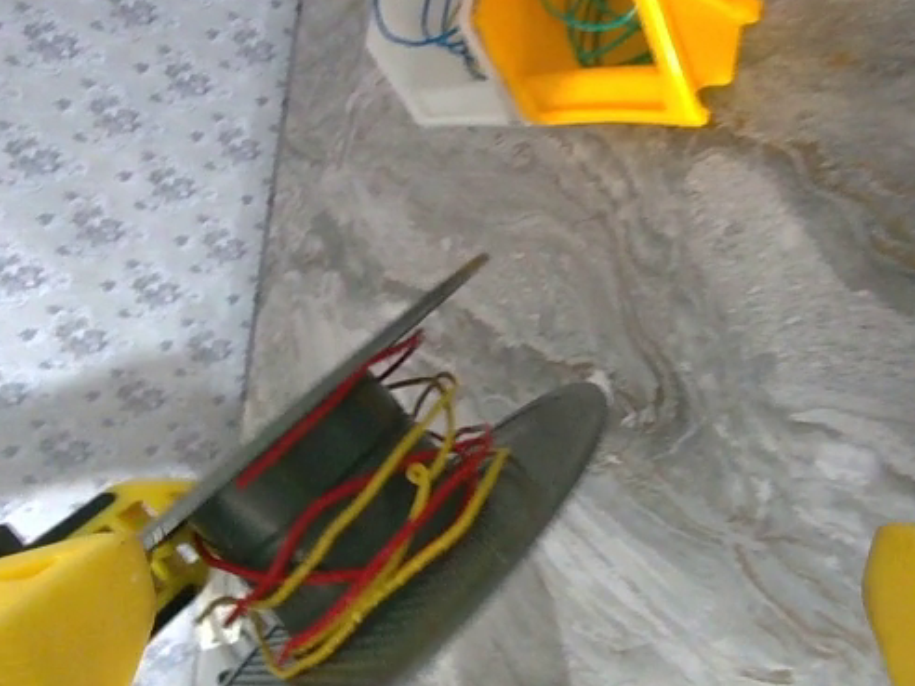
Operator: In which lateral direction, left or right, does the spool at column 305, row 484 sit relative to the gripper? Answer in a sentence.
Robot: In the photo, the spool at column 305, row 484 is found to the left of the gripper.
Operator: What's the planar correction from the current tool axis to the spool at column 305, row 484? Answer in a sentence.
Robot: The sideways and vertical offset from the gripper's axis to the spool at column 305, row 484 is 5.9 cm to the left and 7.3 cm down.
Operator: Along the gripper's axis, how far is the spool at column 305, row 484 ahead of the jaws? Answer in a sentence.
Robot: In the pointing direction, the distance still to close between the jaws and the spool at column 305, row 484 is 10.1 cm.
